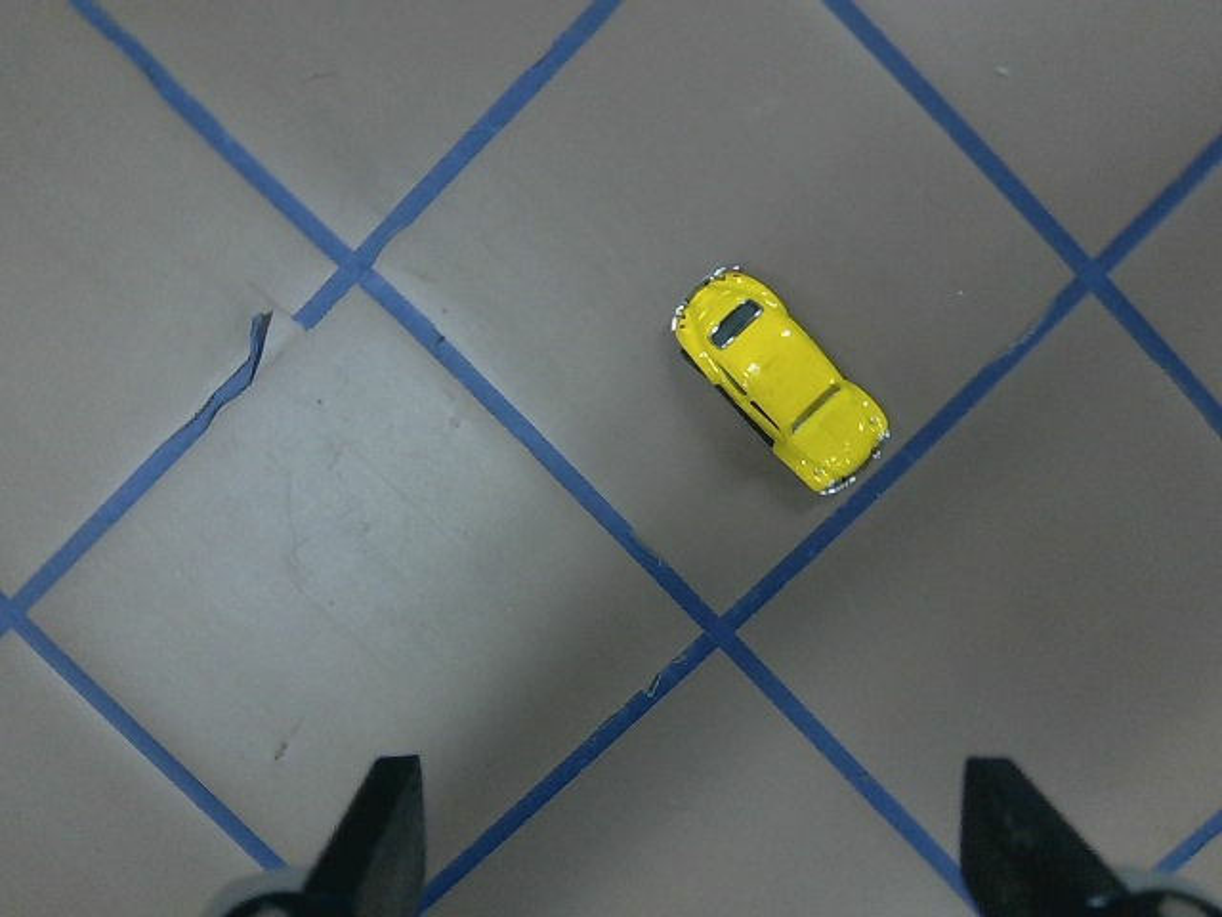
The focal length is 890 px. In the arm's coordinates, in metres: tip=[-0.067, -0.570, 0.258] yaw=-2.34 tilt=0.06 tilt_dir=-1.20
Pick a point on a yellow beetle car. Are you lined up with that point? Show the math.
Yellow beetle car: pixel (825, 428)
Spot straight below the gripper: (633, 549)
Offset right in the picture ≈ 0.084 m
Offset up in the picture ≈ 0.057 m
Picture right, in the arm's axes = (cos(yaw), sin(yaw)) = (cos(-2.34), sin(-2.34)) = (-0.696, -0.718)
Picture up, in the arm's axes = (-sin(yaw), cos(yaw)) = (0.718, -0.696)
Move = offset right × picture right + offset up × picture up = 0.084 × (-0.696, -0.718) + 0.057 × (0.718, -0.696) = (-0.018, -0.100) m
Target = tip + move = (-0.067, -0.570) + (-0.018, -0.100) = (-0.085, -0.670) m
Distance to move = √((-0.018)² + (-0.100)²) = 0.102 m
Lined up (within 0.02 m)? 0.102 ≥ 0.02, so no
